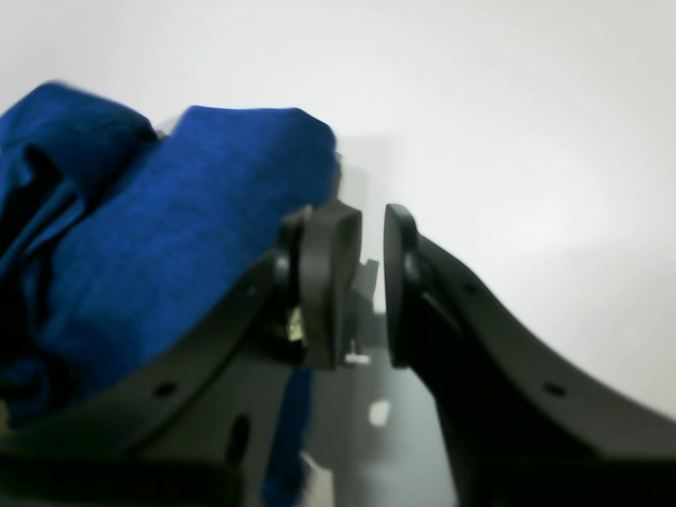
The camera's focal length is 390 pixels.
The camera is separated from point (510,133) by 0.162 m.
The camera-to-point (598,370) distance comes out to 0.144 m.
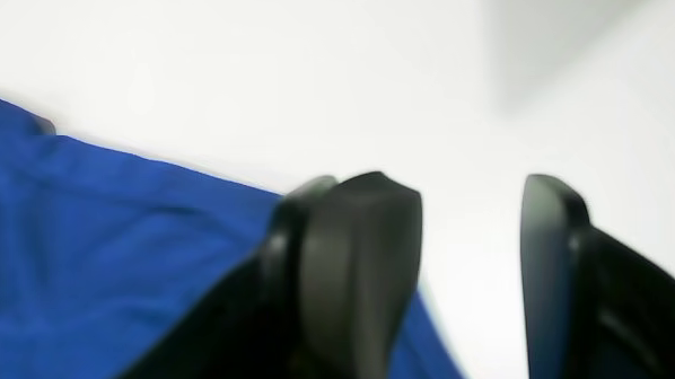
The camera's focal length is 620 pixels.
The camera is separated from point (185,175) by 0.342 m.
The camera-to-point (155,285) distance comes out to 0.331 m.
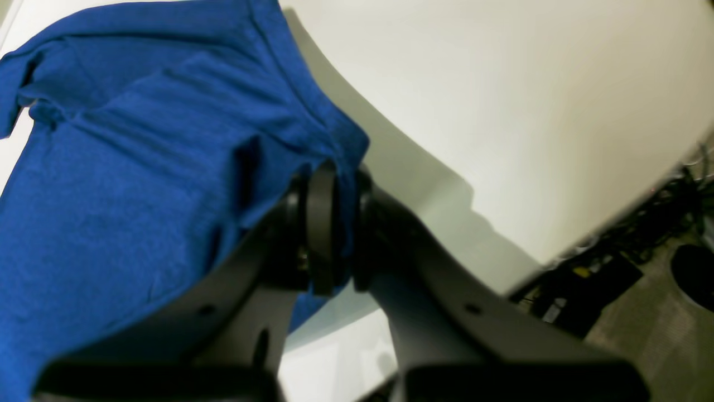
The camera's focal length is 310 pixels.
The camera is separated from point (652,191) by 0.122 m.
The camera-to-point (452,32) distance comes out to 0.158 m.
